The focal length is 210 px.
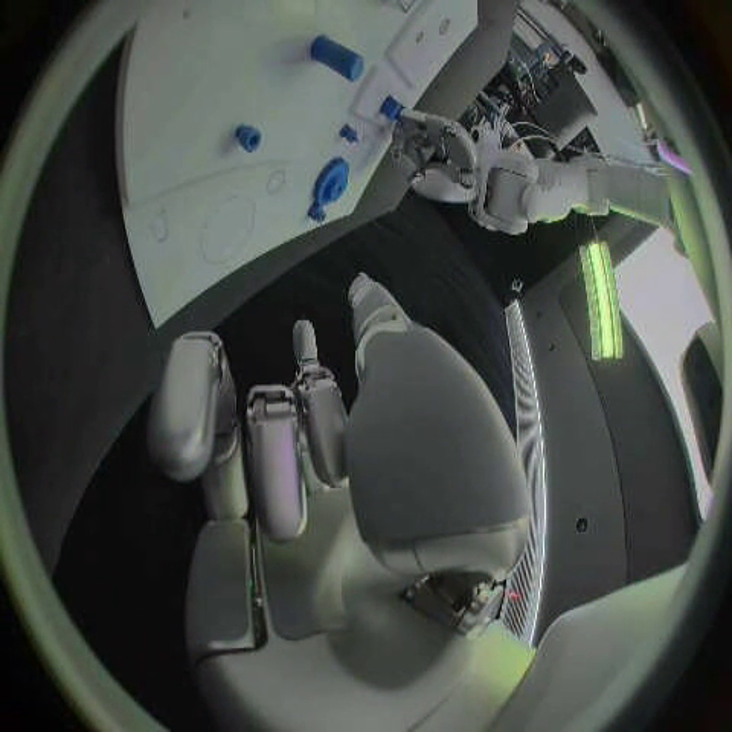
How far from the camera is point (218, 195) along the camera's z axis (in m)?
0.12

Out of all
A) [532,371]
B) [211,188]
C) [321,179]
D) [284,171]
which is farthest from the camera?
[532,371]

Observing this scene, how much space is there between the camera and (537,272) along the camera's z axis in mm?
2027

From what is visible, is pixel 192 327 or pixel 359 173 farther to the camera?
pixel 359 173

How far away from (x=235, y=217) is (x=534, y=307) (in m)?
2.95

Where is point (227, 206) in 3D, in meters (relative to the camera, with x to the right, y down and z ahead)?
(-0.117, -0.113, 0.140)

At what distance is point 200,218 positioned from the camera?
122 millimetres

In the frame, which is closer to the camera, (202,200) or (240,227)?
(202,200)

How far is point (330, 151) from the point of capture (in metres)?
0.20

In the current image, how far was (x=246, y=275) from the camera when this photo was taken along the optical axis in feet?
0.84

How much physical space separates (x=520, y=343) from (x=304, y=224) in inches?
96.25

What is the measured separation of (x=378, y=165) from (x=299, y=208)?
214 mm

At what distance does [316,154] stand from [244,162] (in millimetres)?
101

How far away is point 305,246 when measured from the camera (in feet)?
1.18

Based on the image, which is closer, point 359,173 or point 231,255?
point 231,255

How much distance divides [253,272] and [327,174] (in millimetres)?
151

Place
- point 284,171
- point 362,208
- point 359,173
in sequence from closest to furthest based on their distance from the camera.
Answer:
1. point 284,171
2. point 359,173
3. point 362,208

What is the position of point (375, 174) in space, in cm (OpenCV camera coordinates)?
(3.4, -32.1, 36.2)

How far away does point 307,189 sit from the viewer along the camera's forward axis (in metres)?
0.22

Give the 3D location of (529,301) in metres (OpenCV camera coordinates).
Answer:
(2.218, -0.672, 2.098)

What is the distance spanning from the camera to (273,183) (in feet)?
0.56

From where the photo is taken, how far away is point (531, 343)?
1.76 meters

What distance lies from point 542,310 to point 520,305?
41.3 centimetres
